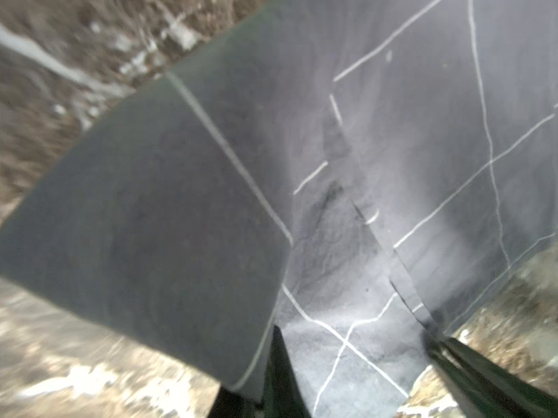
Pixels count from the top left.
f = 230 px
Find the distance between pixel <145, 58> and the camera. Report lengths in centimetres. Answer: about 7.4 cm
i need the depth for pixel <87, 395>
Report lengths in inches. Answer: about 3.8 in
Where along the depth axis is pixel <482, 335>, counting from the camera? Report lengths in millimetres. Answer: about 225 mm
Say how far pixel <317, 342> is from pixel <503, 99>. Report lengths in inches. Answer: about 5.6 in
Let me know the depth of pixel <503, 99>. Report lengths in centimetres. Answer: about 11.3 cm
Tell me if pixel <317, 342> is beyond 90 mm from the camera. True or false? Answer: true
